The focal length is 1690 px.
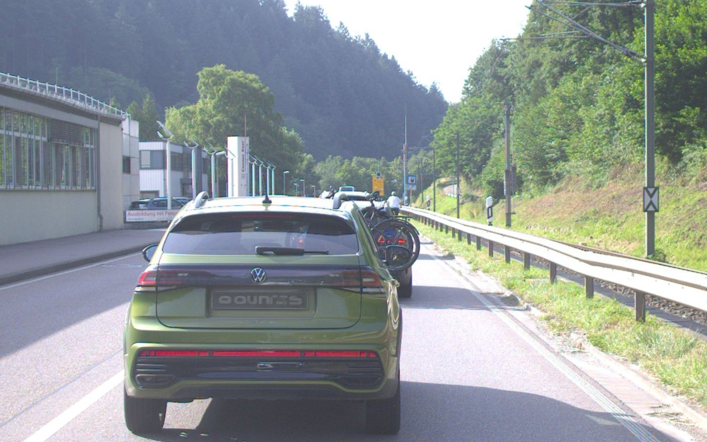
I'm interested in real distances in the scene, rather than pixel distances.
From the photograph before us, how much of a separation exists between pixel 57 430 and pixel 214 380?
1790 millimetres

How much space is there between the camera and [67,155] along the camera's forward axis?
5100 cm

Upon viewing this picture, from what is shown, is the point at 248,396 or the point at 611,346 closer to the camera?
the point at 248,396

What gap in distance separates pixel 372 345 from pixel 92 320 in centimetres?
1101

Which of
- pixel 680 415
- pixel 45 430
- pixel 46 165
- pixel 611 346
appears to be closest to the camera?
pixel 45 430

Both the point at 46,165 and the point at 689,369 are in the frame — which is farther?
the point at 46,165

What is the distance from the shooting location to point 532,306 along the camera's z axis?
77.4ft

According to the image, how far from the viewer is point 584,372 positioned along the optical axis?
14.7m

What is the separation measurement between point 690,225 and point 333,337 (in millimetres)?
51477

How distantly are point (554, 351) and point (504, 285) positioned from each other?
11872 millimetres

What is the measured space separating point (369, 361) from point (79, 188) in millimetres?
44355

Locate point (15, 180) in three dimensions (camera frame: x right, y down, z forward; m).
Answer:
(-8.78, -1.04, 44.02)

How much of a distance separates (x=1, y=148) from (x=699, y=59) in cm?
3884

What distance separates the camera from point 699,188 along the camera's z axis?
6888 centimetres

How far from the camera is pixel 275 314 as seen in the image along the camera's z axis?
962 centimetres

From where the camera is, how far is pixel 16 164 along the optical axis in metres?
44.1

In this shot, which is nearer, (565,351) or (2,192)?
(565,351)

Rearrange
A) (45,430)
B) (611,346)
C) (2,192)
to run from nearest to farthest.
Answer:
(45,430), (611,346), (2,192)

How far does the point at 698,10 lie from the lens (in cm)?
7305

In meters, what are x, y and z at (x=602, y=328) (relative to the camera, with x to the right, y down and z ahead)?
(2.64, 1.13, 17.88)

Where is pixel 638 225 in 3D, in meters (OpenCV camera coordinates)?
(11.59, 0.17, 68.64)

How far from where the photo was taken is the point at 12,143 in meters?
43.1

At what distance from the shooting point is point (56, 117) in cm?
4929
